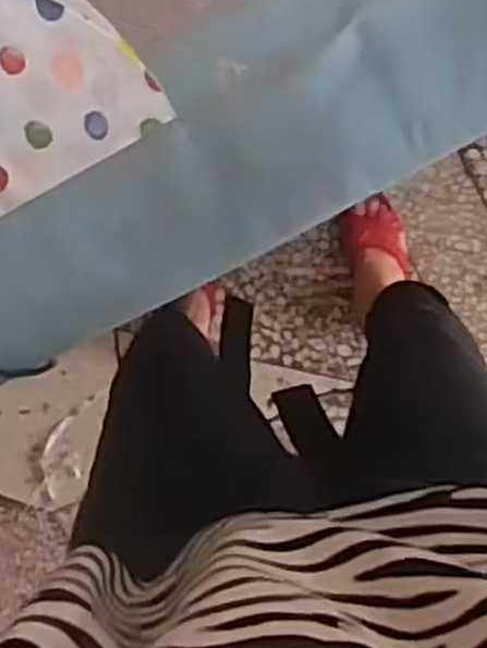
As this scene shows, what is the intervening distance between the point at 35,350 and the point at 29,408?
954 mm

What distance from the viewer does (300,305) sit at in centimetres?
142.0

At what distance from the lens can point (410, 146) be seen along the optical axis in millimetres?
519

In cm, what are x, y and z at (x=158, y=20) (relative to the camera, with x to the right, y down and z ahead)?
(-5.2, -18.4, 50.5)

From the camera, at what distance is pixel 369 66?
0.51 meters

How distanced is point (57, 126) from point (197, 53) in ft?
0.33

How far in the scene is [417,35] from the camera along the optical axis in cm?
49.9

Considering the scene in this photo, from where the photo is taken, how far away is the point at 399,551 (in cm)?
36.9

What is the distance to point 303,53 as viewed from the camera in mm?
504

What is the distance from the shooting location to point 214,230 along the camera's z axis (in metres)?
0.53

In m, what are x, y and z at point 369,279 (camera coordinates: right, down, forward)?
(0.193, -0.072, 1.342)

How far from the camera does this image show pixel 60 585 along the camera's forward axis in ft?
1.23

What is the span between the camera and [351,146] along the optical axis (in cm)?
52.2

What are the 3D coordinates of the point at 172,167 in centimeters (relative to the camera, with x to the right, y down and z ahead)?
(-4.3, -9.5, 51.9)

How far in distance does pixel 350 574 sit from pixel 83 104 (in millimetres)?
315

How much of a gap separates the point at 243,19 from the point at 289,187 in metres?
0.11

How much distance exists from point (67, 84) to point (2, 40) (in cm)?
4.9
